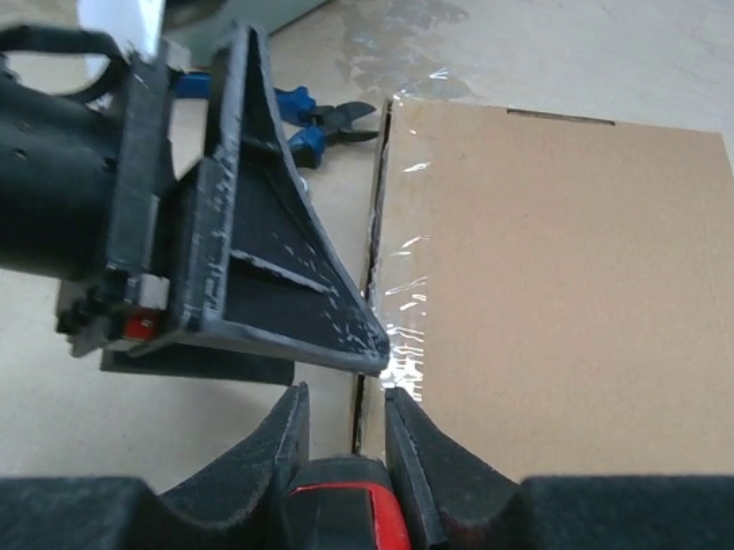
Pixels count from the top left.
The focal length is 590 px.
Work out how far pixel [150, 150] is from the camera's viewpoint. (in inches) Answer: About 6.7in.
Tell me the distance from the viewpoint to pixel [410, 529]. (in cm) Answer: About 8.8cm.
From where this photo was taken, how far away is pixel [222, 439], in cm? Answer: About 28.2cm.
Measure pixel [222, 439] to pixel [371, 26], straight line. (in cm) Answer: About 32.1cm.
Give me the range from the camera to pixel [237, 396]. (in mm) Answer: About 293mm.
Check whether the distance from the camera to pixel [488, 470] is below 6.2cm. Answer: No.
